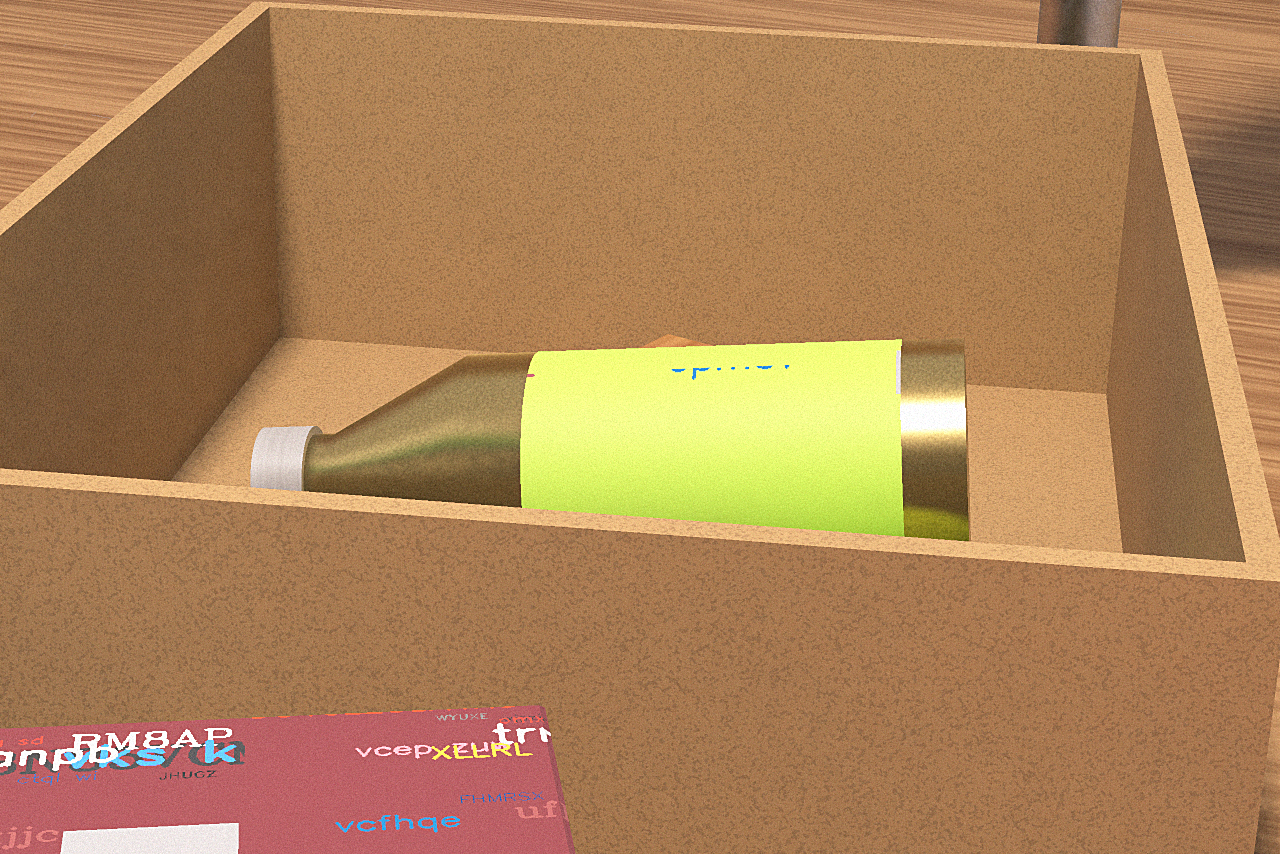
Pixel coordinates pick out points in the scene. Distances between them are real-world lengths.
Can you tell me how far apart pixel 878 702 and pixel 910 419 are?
13.2cm

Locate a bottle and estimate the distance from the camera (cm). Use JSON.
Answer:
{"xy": [668, 437], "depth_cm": 60.4}

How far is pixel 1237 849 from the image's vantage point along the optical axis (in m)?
0.480

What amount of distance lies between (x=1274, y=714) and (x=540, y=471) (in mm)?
207

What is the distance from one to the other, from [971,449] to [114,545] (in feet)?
1.276

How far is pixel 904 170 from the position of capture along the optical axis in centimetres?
84.4

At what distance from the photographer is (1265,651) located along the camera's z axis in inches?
18.26

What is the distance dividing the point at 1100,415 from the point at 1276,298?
0.518 feet

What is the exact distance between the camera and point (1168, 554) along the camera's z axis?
61.1 cm

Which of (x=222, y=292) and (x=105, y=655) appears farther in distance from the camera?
(x=222, y=292)

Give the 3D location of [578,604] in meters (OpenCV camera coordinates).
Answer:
(-0.011, 0.033, 0.478)

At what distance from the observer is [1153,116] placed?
75.0 cm

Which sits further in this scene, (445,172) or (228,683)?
(445,172)

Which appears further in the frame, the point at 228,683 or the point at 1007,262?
the point at 1007,262

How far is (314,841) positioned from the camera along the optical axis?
27.6 cm

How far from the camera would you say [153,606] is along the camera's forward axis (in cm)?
49.0

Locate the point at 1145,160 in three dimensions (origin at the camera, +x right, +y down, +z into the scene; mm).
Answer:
(151, -80, 767)

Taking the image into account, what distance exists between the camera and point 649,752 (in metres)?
0.488
